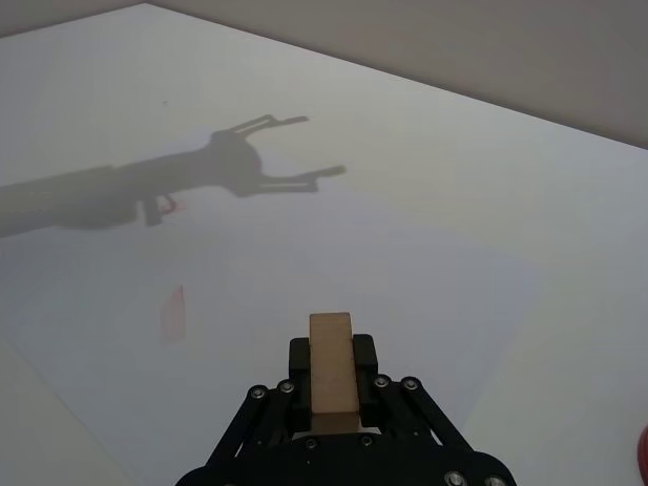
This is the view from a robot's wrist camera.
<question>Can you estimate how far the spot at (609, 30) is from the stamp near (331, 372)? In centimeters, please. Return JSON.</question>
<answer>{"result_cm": 33.1}</answer>
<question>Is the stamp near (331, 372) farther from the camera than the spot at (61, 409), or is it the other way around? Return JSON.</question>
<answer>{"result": "spot at (61, 409)"}</answer>
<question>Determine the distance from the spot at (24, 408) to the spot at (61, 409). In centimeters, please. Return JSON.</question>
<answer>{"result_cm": 1.7}</answer>
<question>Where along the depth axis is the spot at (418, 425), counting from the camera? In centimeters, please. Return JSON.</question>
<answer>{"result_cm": 12.5}</answer>
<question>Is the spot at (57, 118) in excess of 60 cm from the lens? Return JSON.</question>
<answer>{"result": false}</answer>
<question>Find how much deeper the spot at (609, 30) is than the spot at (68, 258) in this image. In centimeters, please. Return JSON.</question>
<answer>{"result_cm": 5.3}</answer>
